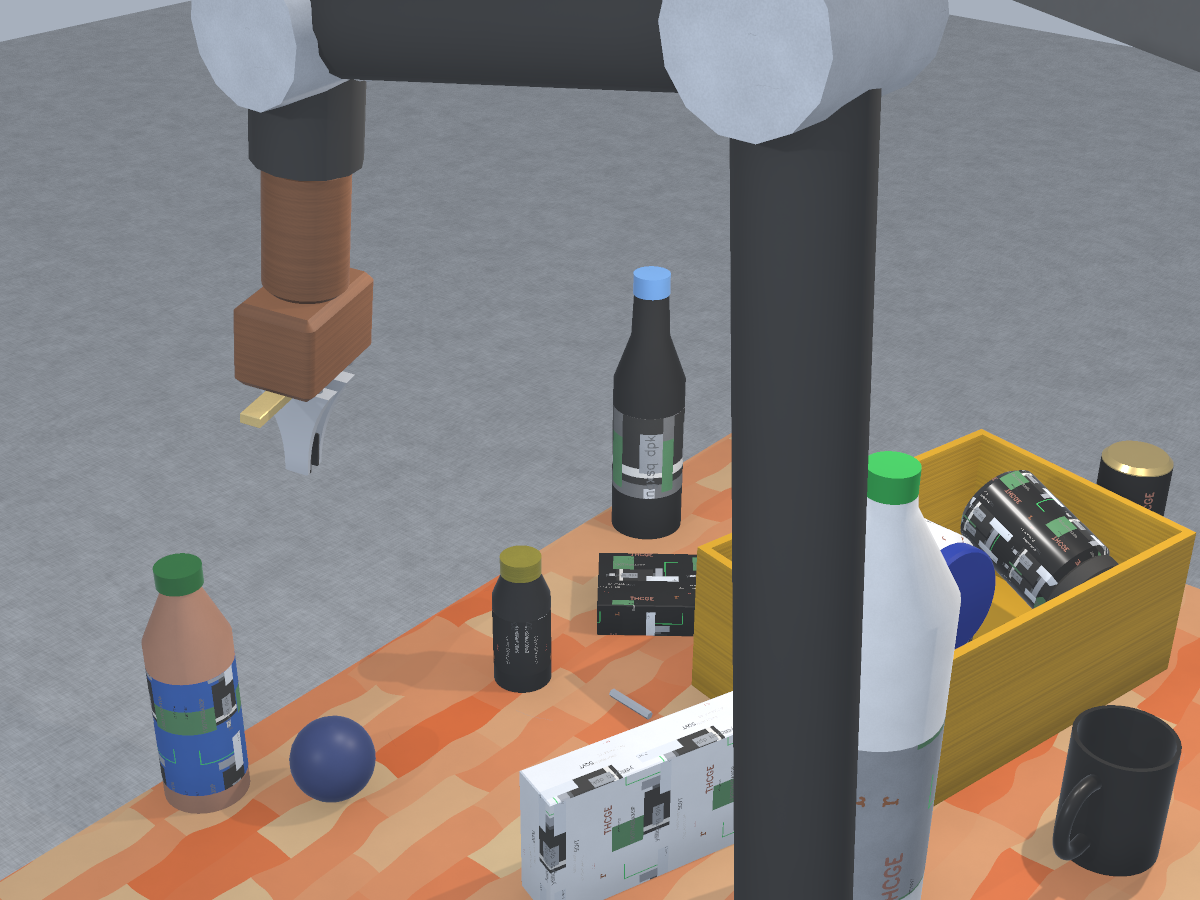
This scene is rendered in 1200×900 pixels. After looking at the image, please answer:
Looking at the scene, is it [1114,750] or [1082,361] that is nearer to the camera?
[1114,750]

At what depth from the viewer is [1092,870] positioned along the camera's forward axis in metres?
1.030

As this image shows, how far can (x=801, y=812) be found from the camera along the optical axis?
696mm

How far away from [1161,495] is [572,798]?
0.550 metres

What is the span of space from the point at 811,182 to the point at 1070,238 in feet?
11.521

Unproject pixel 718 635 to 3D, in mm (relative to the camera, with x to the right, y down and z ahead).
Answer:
(84, 132, 1154)

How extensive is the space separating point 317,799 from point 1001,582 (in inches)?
23.01

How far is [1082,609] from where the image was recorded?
1.106 metres

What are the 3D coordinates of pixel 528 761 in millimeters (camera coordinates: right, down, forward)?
(-49, 215, 1122)

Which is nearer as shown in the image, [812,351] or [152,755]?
[812,351]

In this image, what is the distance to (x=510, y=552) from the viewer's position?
1.164m

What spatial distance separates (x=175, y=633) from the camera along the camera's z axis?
1013 millimetres

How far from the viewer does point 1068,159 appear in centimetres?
442.5

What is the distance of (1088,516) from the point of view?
48.54 inches

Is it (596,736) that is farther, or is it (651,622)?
(651,622)

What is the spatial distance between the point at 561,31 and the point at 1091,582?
65.3 centimetres

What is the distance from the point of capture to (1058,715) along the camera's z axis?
45.03 inches
